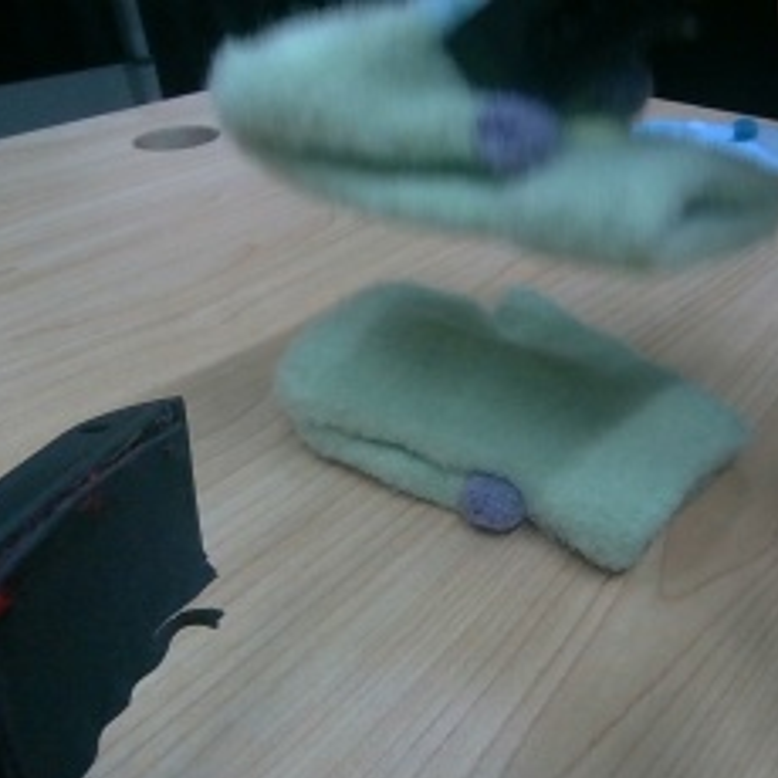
- Planning a pinch grasp on the plain green mitten at (461,397): how wide is it? Answer in a sentence.
- I'd estimate 11 cm.
